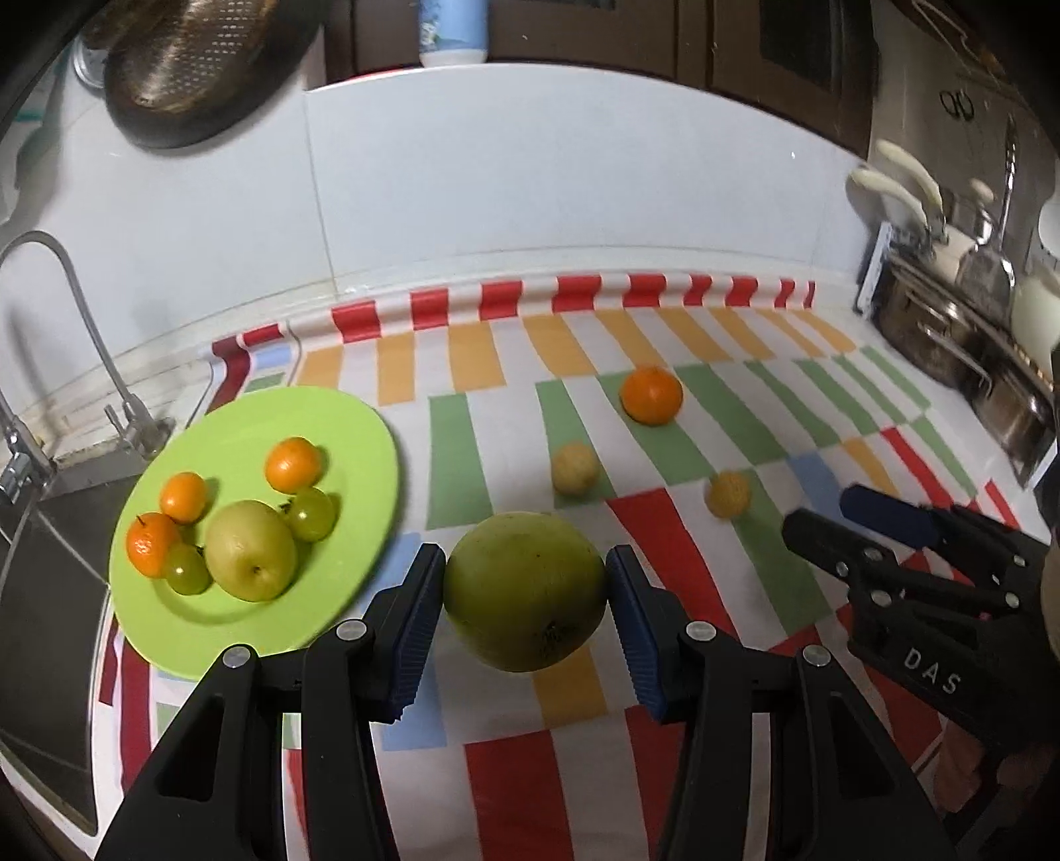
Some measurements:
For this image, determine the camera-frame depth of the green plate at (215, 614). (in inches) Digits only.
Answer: 6.1
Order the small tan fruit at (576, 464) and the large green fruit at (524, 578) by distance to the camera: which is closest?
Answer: large green fruit
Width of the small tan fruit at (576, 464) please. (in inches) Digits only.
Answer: 1.0
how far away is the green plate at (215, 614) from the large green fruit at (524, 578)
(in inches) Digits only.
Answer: 7.1
